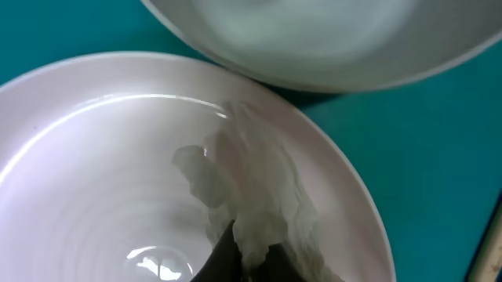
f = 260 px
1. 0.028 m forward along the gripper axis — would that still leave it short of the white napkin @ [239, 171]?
no
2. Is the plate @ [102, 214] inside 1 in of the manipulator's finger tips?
no
